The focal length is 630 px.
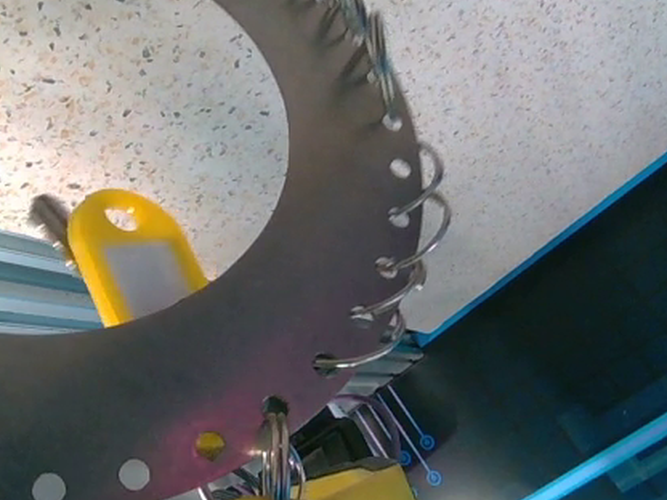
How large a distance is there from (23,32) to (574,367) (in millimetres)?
665

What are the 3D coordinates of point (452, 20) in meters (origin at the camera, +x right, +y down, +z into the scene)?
(0.053, -0.102, 0.295)

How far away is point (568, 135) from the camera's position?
18.83 inches

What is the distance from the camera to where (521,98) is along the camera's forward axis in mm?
392

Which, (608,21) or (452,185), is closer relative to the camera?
(608,21)

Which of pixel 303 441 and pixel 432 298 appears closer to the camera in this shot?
pixel 303 441

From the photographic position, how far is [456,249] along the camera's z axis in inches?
21.22

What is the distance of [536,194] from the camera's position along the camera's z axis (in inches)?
21.26

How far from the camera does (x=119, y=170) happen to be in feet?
0.805

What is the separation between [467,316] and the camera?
766mm

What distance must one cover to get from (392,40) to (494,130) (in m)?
0.143

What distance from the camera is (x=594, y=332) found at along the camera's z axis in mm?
707

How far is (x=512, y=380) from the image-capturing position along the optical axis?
0.731m

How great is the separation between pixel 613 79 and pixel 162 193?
1.059 feet

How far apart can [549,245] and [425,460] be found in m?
0.289

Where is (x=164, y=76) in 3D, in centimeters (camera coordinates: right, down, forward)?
(-6.1, -6.2, 22.4)

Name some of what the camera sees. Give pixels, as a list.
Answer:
- flat dark grey ring (337, 191)
